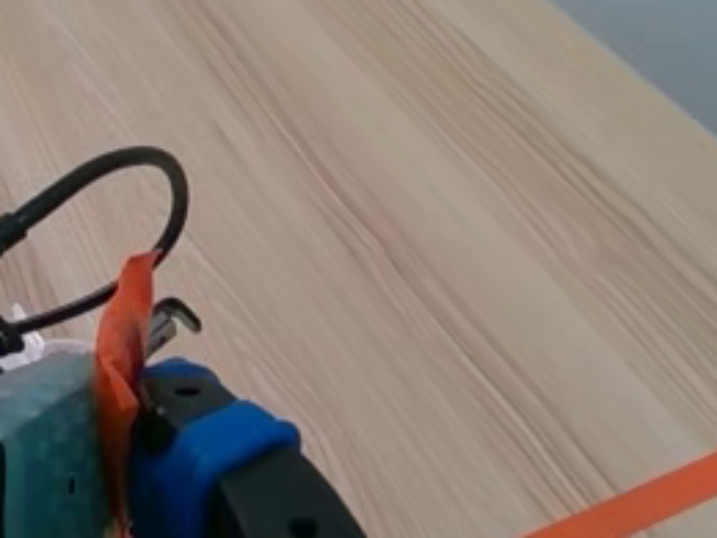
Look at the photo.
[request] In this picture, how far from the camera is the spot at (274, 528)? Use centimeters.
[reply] 9.0
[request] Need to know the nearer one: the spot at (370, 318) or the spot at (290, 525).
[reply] spot at (290, 525)
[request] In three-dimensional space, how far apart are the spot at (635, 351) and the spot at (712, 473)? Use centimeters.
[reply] 7.7
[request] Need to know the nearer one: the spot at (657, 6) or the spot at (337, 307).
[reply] spot at (337, 307)
